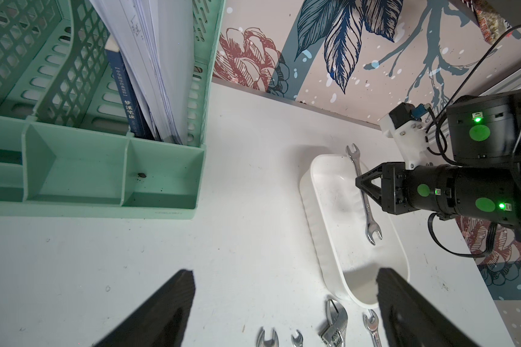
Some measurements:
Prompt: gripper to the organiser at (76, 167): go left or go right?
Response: Going by the photo, left.

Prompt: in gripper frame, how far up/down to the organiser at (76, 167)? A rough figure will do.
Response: Move the gripper 3cm down.

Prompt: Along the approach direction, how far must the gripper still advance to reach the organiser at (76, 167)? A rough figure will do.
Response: Around 16cm forward.

